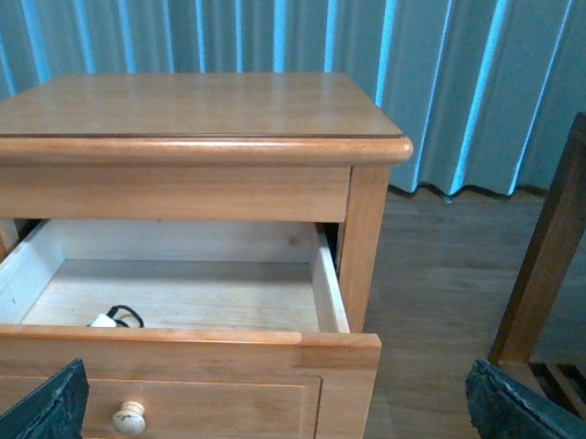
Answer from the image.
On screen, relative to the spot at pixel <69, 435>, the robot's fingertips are higher.
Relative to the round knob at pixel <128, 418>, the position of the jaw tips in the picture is higher.
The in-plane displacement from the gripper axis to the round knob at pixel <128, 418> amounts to 8.5 cm to the left and 20.0 cm down.
